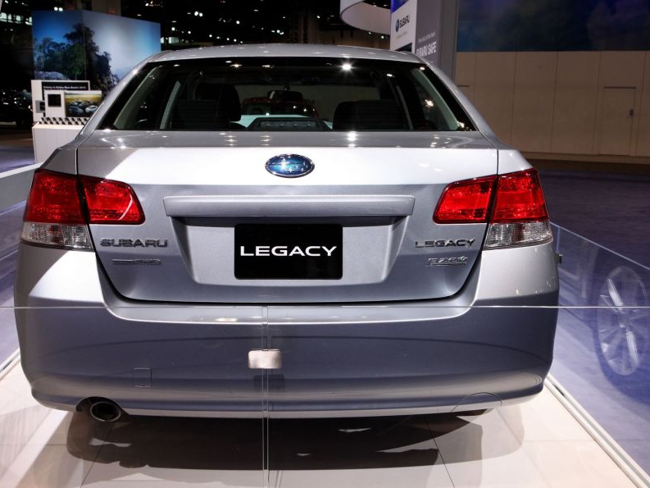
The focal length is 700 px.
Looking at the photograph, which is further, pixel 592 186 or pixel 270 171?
pixel 592 186

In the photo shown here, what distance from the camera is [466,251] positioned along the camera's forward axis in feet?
5.78

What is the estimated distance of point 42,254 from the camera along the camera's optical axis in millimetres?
1746

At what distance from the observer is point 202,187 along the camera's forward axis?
1.67 meters

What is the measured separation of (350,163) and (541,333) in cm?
65

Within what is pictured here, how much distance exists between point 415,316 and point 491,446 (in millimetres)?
784

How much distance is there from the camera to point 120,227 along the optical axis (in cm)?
170

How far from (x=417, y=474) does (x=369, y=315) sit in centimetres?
63

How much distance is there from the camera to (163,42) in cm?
4760

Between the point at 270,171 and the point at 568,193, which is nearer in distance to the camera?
the point at 270,171

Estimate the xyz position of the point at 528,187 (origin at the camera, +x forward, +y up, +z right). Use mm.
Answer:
(1828, 147, 529)

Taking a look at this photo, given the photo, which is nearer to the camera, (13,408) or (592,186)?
(13,408)

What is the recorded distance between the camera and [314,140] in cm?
181

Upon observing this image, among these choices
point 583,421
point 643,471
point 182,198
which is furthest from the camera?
point 583,421

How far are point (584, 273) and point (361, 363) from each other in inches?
116

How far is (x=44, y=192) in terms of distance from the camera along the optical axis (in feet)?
5.80

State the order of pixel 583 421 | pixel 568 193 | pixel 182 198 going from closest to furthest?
1. pixel 182 198
2. pixel 583 421
3. pixel 568 193

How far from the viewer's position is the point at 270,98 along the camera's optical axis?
6.68 metres

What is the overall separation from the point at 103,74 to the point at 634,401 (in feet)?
71.9

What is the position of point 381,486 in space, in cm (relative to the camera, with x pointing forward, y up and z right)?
(193, -67, 16)

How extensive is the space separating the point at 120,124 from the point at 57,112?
1153 cm

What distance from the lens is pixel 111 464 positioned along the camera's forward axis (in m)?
2.05

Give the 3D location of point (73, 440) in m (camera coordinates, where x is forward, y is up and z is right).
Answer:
(2.22, -0.63, -0.81)
